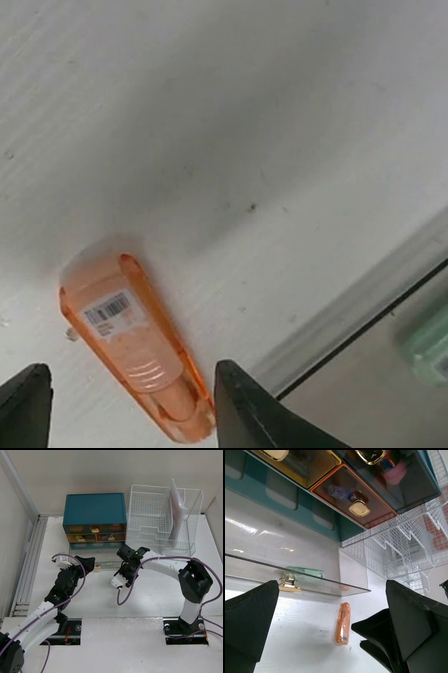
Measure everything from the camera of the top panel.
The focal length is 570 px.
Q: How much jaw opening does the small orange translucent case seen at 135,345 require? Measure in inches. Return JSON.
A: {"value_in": 1.0}
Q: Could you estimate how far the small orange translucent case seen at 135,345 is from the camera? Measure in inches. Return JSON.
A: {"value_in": 7.0}
